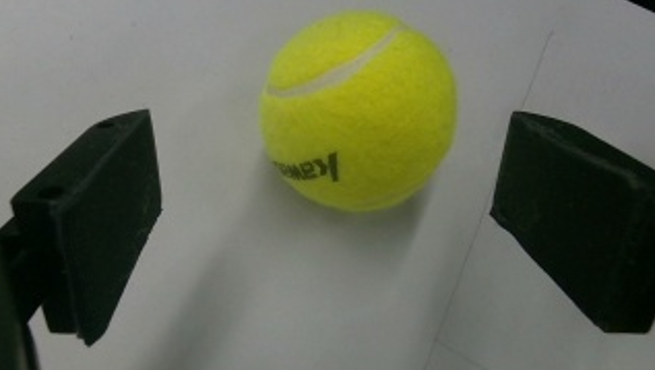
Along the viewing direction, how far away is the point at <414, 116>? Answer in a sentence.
Along the camera's viewing axis, the point at <414, 116> is 130 mm out.
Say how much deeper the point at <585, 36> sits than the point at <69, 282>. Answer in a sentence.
Subtracting the depth of the point at <69, 282> from that of the point at <585, 36> gives 190 mm.
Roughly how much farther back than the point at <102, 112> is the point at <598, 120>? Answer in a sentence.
The point at <598, 120> is more remote from the camera than the point at <102, 112> by 60 mm.
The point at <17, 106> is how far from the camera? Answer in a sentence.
From the lens, the point at <17, 106> is about 164 mm away.
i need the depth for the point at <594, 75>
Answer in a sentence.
The camera sees the point at <594, 75> at a depth of 247 mm.
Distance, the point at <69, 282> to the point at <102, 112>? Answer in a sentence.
The point at <69, 282> and the point at <102, 112> sit about 120 mm from each other.
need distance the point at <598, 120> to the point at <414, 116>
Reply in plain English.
Straight-line distance, the point at <598, 120> to the point at <414, 116>: 151 mm.
